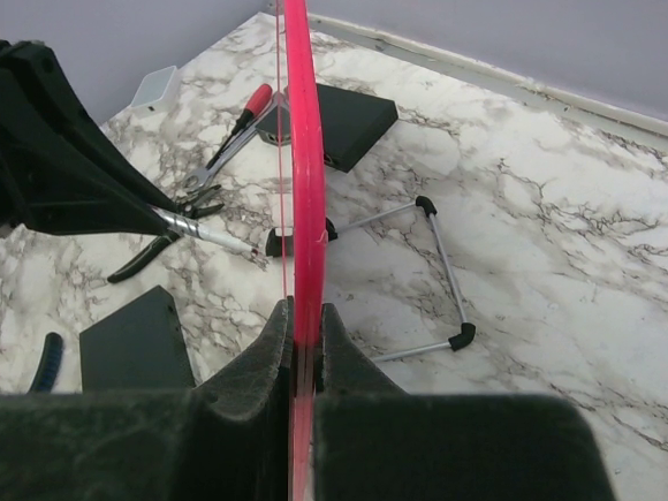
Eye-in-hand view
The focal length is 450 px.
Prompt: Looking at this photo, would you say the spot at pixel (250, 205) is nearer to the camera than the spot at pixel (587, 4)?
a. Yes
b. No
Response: b. No

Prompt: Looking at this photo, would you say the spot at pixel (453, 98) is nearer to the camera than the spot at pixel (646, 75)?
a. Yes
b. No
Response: b. No

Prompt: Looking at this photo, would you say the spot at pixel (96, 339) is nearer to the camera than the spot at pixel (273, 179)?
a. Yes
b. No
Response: a. Yes

